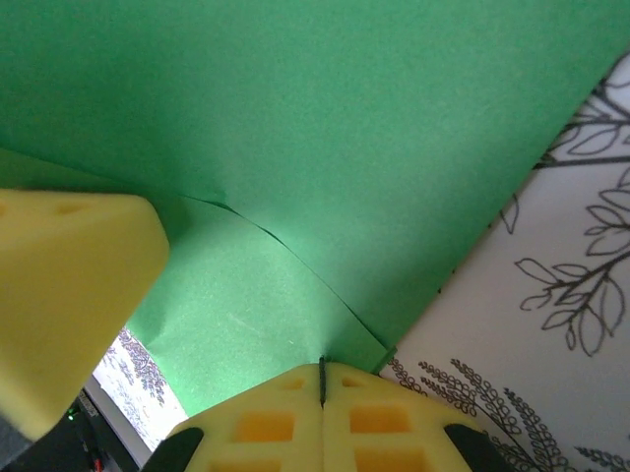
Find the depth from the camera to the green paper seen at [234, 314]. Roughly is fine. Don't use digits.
One hundred six millimetres.
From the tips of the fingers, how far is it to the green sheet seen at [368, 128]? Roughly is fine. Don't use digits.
Sixty-two millimetres.
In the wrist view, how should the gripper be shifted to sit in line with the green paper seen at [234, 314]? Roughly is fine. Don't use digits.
Left twenty-four millimetres, up seven millimetres.
